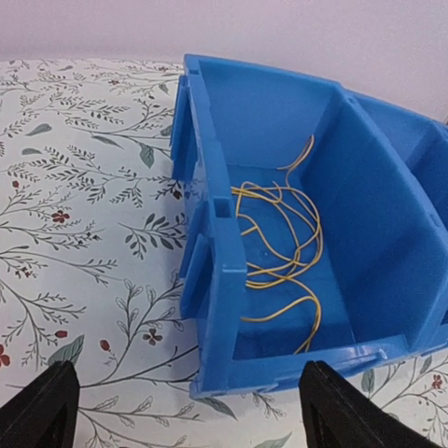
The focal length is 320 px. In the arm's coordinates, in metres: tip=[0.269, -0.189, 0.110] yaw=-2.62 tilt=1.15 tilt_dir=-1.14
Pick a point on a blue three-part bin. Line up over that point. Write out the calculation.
Blue three-part bin: at (395, 181)
Where the gripper would land: (156, 410)
Error right in the image ≈ 0.146 m
Error up in the image ≈ 0.121 m
Image right, in the arm's axes = (cos(yaw), sin(yaw)) = (cos(-2.62), sin(-2.62)) = (-0.867, -0.498)
Image up, in the arm's axes = (-sin(yaw), cos(yaw)) = (0.498, -0.867)
Move = error right × image right + error up × image up = 0.146 × (-0.867, -0.498) + 0.121 × (0.498, -0.867) = (-0.066, -0.178) m
Goal = tip + move = (0.269, -0.189) + (-0.066, -0.178) = (0.203, -0.367) m
Length of the move = √((-0.066)² + (-0.178)²) = 0.190 m
Already lined up (within 0.02 m)? 0.190 ≥ 0.02, so no
